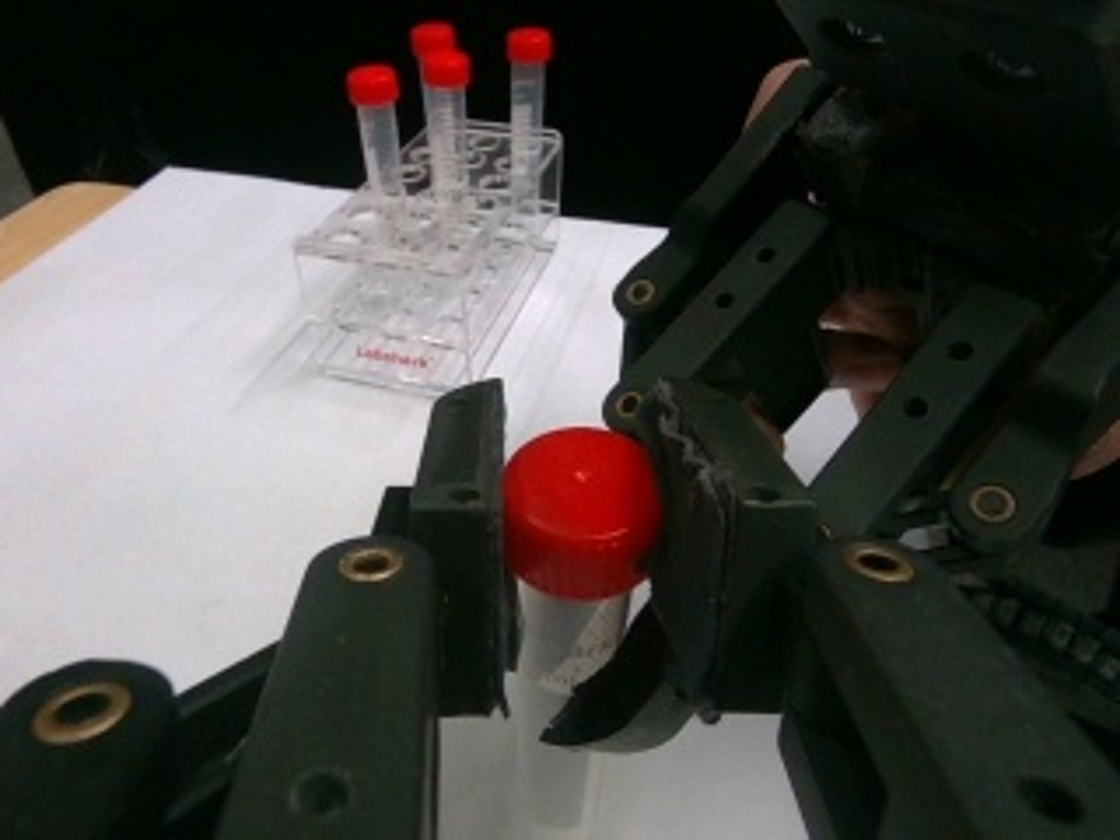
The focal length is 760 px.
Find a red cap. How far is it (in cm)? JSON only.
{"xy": [582, 505], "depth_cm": 8.2}
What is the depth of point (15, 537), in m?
0.301
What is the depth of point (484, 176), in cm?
39.1
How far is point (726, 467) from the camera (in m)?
0.076
